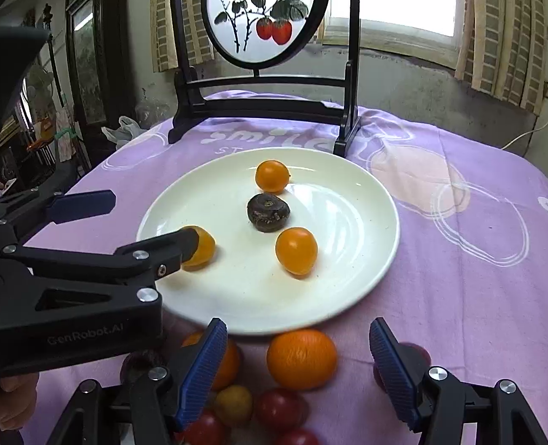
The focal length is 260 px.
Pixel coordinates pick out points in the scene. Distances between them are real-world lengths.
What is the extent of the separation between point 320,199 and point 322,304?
0.445 ft

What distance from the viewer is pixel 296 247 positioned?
20.2 centimetres

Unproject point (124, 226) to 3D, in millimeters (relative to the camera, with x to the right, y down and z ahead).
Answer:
(-195, -1, 301)

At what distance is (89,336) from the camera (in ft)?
0.22

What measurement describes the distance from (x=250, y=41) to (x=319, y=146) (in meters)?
0.23

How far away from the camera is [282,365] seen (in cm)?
13.7

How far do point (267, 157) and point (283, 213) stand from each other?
0.374 ft

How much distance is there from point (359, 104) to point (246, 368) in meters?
1.04

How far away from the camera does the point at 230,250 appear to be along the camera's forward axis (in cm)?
24.6

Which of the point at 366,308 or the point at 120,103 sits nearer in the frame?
the point at 366,308

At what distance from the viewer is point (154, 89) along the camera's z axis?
4.251ft

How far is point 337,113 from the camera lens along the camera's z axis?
403 millimetres

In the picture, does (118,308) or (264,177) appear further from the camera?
(264,177)

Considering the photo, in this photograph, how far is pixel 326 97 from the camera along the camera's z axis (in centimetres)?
98.9

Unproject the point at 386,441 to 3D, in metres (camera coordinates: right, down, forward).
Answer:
(0.071, 0.142, 0.112)

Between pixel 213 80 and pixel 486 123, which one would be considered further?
pixel 486 123

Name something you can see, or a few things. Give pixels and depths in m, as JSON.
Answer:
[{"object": "loose orange", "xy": [302, 358], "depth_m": 0.135}, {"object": "dark brown round fruit", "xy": [268, 212], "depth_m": 0.252}, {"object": "white plate", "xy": [353, 205], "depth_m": 0.274}]

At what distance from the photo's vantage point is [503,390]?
45mm
